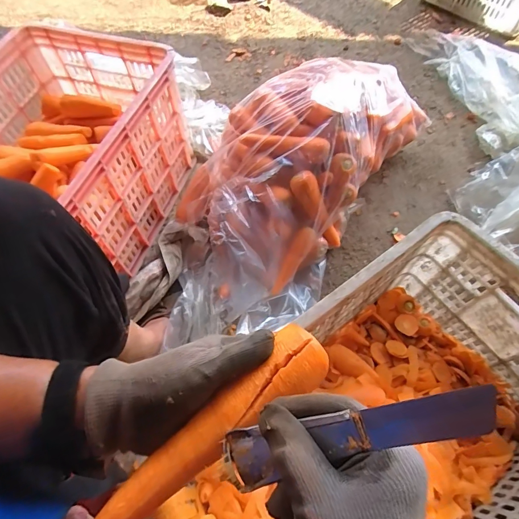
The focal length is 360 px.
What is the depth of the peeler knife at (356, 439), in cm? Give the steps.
Edges: (225, 465), (496, 399)
True size across the line of sight ≈ 15.7 cm
Size in the image = √((496 − 225)² + (465 − 399)²) = 279 px
Distance = focal length × true size ÷ size in the image = 360 × 15.7 ÷ 279 = 20.3 cm
